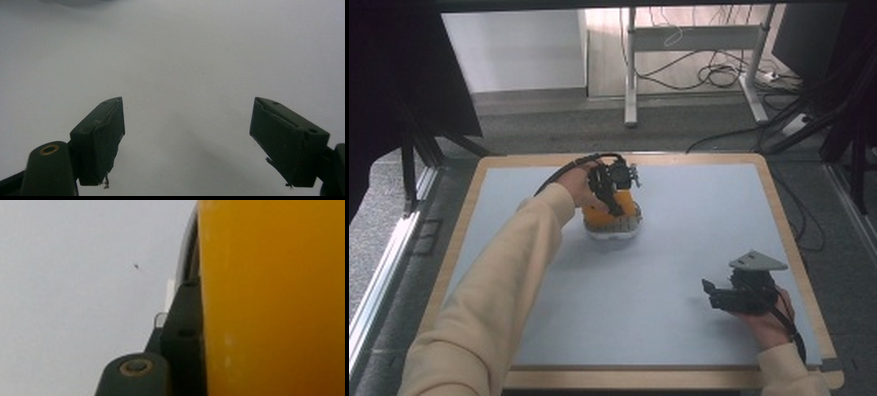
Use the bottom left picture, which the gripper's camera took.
1. How much farther off is the surface at 64,355 than the orange block located at 296,282?
[1] 0.032 m
[2] 0.051 m
[3] 0.083 m
[4] 0.134 m
4
2. How much farther off is the surface at 106,262 than the surface at 262,222?
[1] 0.126 m
[2] 0.958 m
[3] 0.487 m
[4] 0.248 m
1
3. the camera and the surface at 213,251 less than 0.05 m apart?
[1] No
[2] Yes
1
4. Camera distance of the surface at 302,320?
[1] 0.068 m
[2] 0.434 m
[3] 0.126 m
[4] 0.234 m
1
